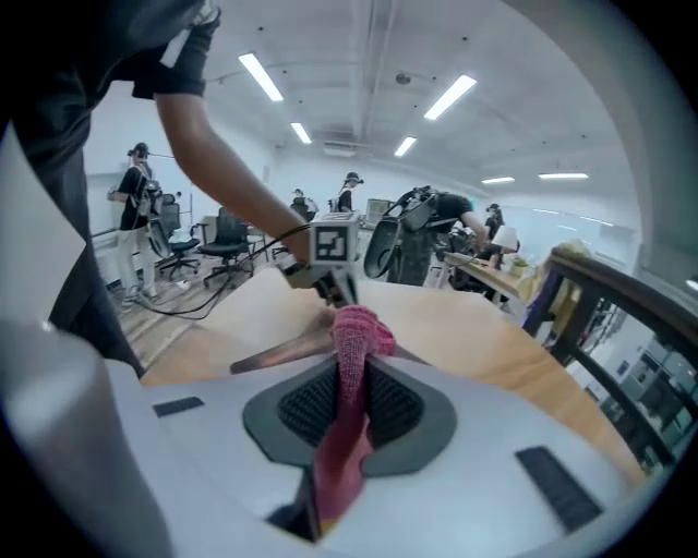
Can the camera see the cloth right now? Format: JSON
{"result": true}
